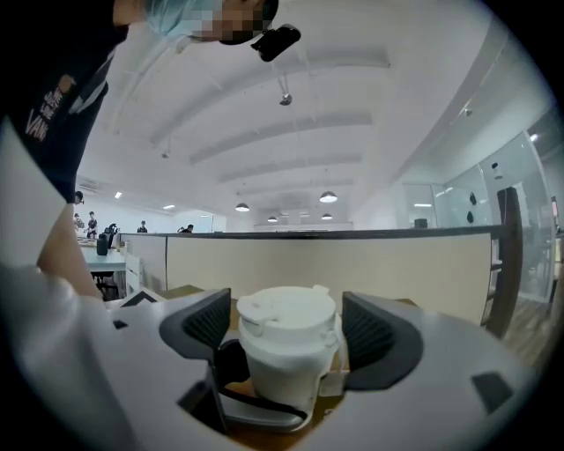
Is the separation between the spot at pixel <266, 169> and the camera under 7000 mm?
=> yes
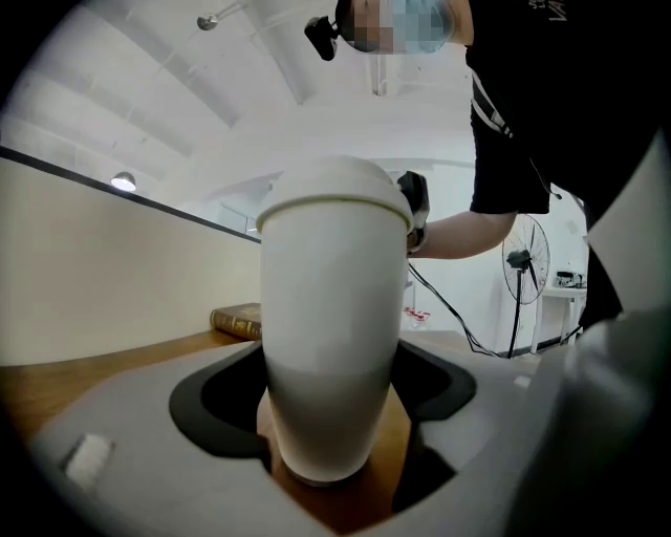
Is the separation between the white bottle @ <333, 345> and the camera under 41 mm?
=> no
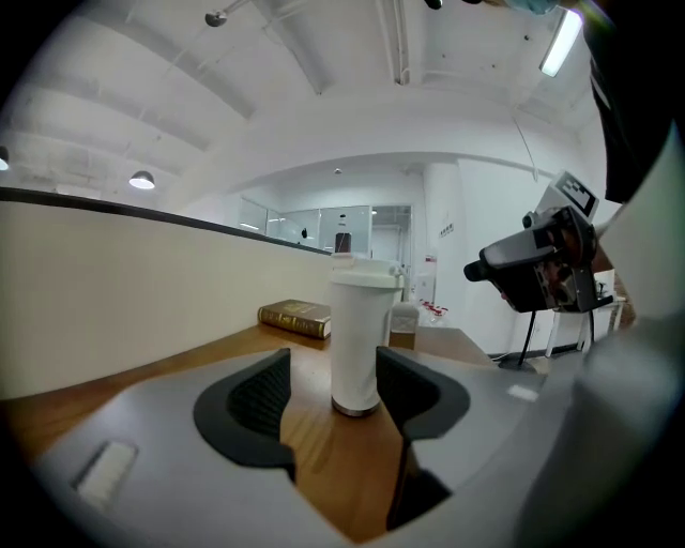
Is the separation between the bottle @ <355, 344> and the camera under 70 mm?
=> no
